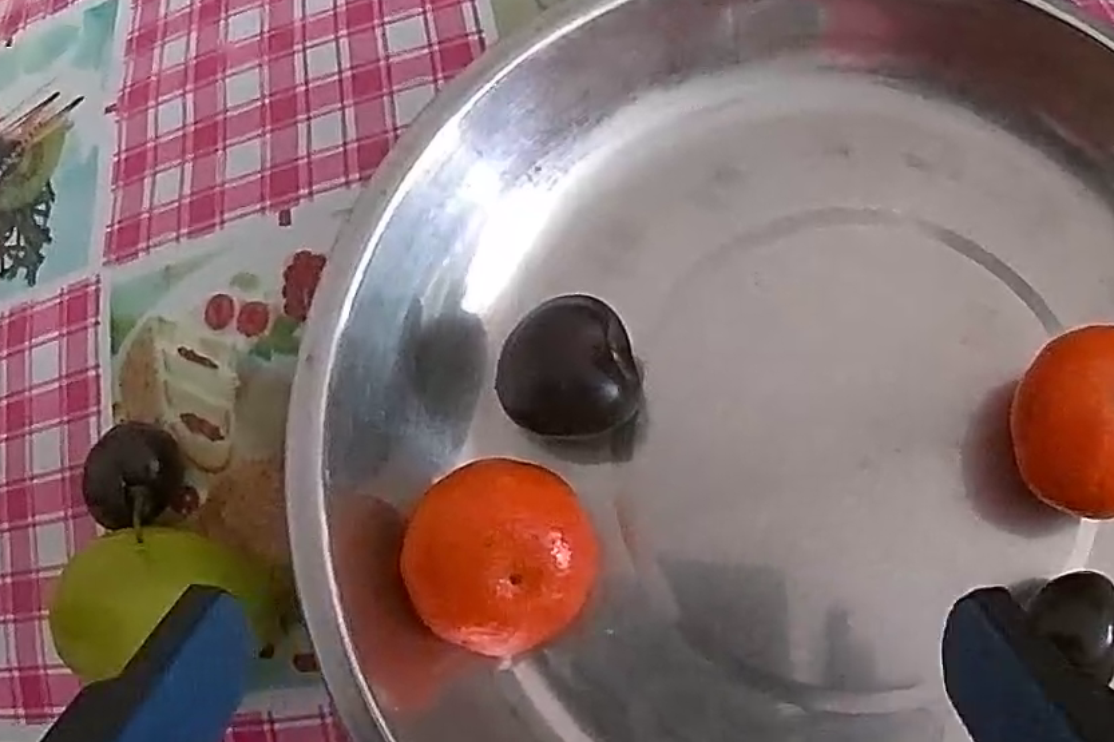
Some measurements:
Ignoring the half of the frame that the part of the steel plate located at (x=383, y=268) is missing from, which half remains to look at, left or right? left
Was the camera aimed too far left to have the steel plate located at (x=383, y=268) centred? no
